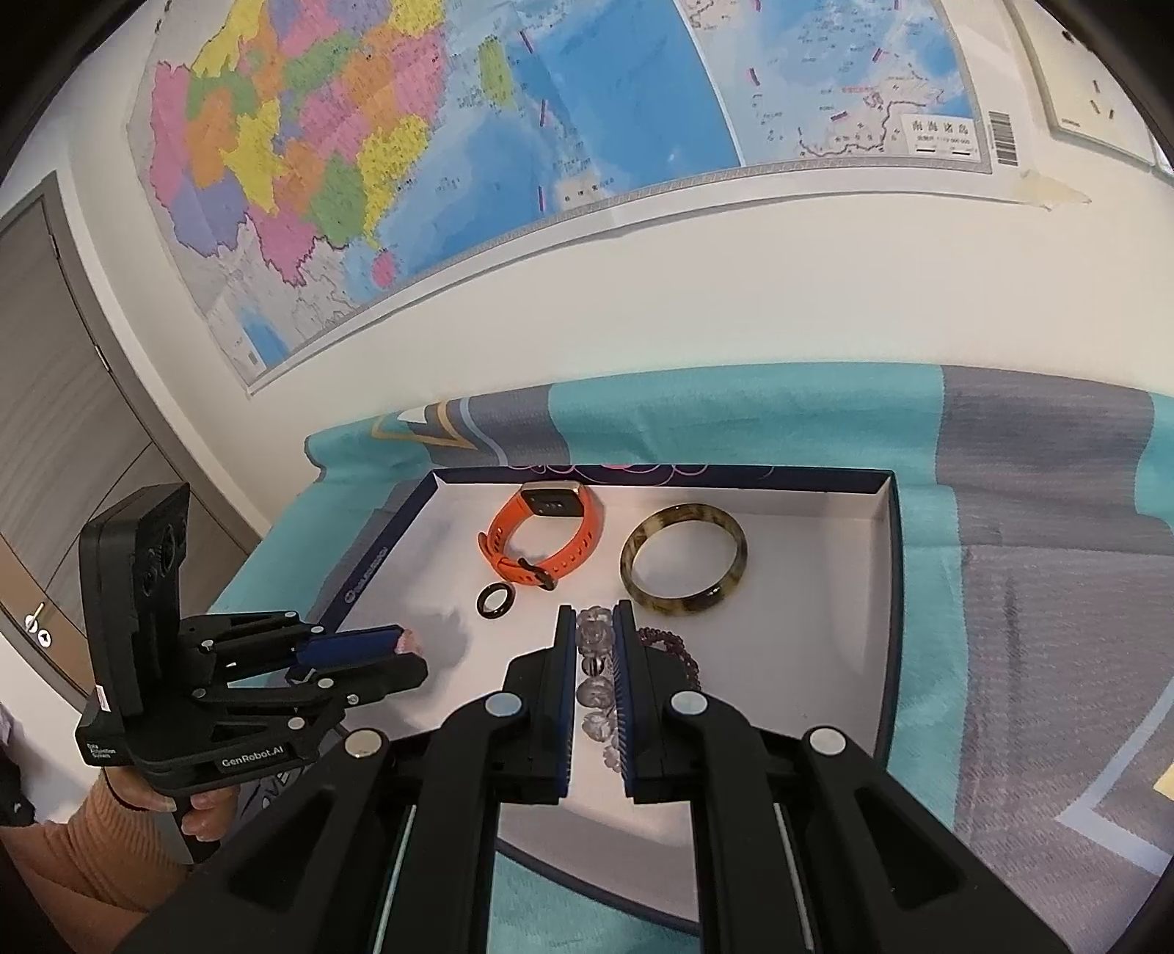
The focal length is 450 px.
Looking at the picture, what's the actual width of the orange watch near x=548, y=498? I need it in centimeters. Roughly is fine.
7 centimeters.

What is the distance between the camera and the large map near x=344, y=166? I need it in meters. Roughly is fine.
0.23 meters.

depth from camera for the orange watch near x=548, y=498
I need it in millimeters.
260 millimeters.

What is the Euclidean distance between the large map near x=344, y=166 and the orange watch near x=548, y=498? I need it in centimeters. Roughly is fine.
30 centimeters.

